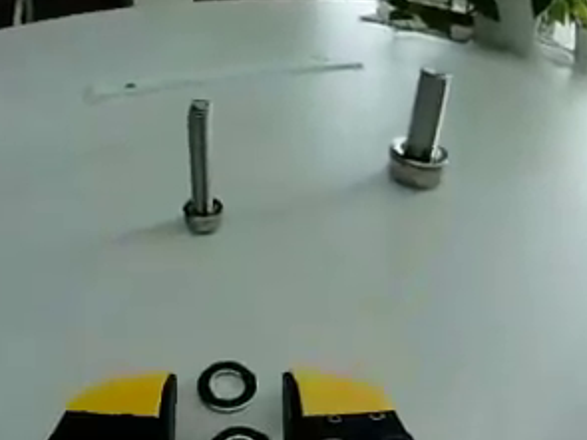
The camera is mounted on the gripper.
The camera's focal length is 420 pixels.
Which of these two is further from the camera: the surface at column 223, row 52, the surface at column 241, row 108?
the surface at column 223, row 52
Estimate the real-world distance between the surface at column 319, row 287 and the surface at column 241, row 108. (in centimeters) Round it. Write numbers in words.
nineteen centimetres
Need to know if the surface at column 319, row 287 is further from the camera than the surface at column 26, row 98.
no
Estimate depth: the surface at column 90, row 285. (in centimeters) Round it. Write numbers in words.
fifteen centimetres
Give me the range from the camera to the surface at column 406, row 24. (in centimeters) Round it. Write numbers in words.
sixty-two centimetres
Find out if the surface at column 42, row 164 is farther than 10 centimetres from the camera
yes
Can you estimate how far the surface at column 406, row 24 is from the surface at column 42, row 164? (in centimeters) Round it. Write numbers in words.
sixty centimetres
